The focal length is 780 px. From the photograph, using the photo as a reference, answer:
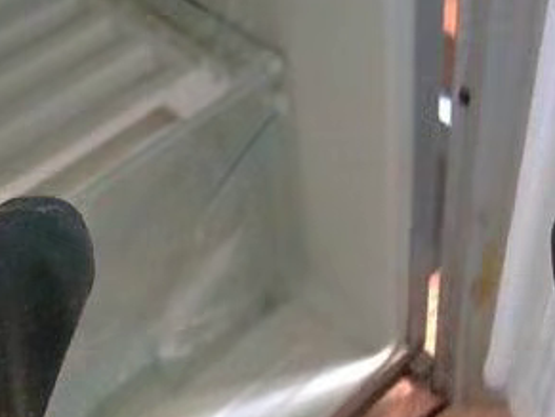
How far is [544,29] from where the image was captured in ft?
0.947

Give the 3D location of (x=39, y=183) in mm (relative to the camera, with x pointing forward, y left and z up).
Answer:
(362, 112, 12)

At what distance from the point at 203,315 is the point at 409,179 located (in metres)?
0.193

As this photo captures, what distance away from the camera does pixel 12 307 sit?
0.076 metres

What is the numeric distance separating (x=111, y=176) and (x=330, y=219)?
161 mm

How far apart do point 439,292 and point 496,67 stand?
190mm

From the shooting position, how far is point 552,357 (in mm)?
366

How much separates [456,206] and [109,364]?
0.798 ft

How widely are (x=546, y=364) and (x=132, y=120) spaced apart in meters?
0.237

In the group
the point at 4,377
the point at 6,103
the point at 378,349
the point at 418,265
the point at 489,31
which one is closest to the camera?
the point at 4,377

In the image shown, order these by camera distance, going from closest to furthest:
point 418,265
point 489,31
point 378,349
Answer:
point 489,31, point 418,265, point 378,349

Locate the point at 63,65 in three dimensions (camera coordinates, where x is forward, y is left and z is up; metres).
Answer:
(0.407, 0.113, 0.076)

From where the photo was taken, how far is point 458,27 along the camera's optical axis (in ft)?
1.057

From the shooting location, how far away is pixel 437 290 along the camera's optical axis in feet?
1.558

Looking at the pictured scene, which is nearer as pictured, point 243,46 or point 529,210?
point 529,210

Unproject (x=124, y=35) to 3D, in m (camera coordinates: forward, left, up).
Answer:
(0.416, 0.082, 0.094)

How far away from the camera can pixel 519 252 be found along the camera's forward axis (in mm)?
382

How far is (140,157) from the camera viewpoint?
15.65 inches

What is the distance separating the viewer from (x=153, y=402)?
54.3cm

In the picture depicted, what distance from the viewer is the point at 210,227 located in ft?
1.595

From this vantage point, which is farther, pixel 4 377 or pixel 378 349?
pixel 378 349

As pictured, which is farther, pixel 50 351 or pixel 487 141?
pixel 487 141

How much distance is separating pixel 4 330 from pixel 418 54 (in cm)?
30.7
